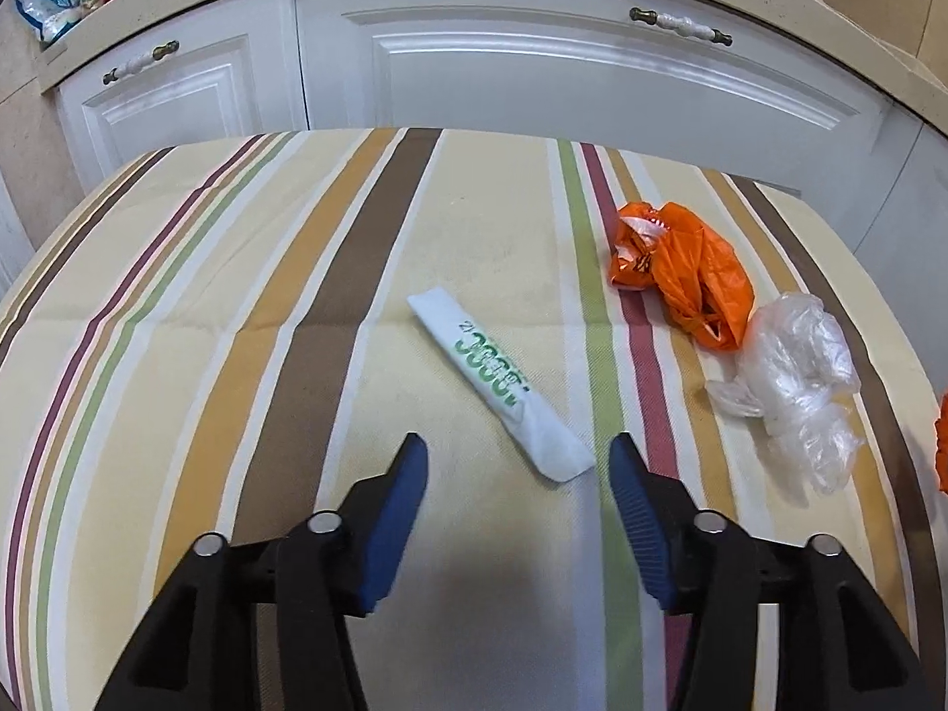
- Give me the depth of the white strip near (236, 475). Roughly is fine. Reply in plain English.
- The depth of the white strip near (236, 475) is 0.12 meters.
- How far does the orange bag near (665, 247) lie from the point of view of this shot? Roughly is fine. Reply in plain English.
- The distance from the camera to the orange bag near (665, 247) is 0.17 meters.
- What's the camera depth reading for the white wrapper near (557, 453)? Roughly is fine. Reply in plain English.
- The camera's distance to the white wrapper near (557, 453) comes out to 0.14 meters.
